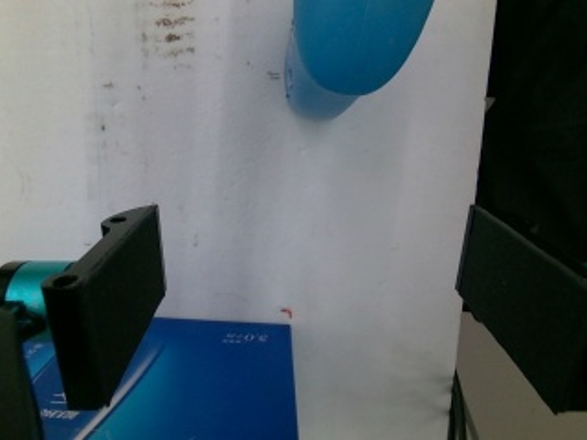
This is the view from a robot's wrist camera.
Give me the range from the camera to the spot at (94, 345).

0.069 m.

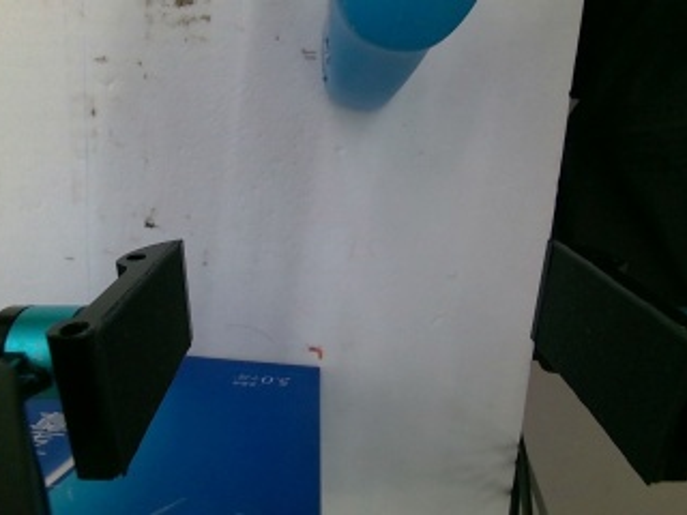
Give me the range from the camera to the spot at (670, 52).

0.309 m.

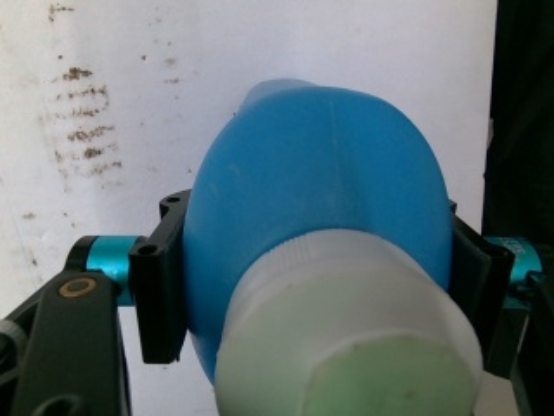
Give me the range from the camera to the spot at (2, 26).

0.205 m.

